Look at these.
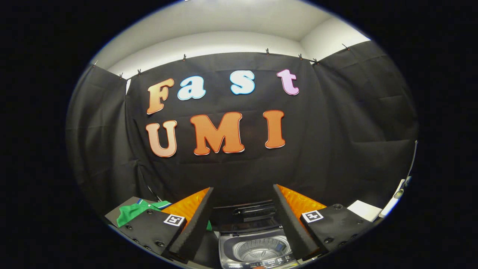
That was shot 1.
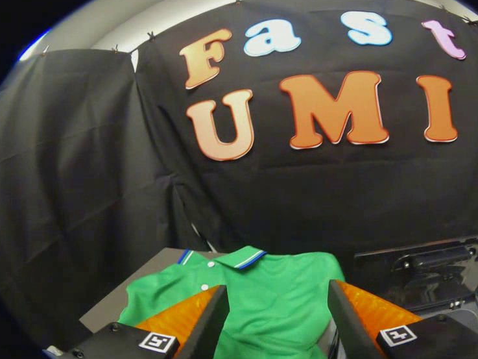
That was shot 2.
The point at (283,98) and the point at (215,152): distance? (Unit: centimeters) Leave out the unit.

38

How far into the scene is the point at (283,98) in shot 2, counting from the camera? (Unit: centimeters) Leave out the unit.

72

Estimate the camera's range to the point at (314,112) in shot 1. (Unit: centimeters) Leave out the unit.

93

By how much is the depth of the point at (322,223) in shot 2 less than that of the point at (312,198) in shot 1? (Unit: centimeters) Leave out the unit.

13

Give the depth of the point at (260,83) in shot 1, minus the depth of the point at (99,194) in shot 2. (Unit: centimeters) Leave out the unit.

18

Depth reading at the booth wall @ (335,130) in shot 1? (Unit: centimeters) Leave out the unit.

86

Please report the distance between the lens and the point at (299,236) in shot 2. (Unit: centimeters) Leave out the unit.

86

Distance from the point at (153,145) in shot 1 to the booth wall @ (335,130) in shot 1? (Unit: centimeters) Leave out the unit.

160

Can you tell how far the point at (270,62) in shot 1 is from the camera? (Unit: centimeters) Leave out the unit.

89

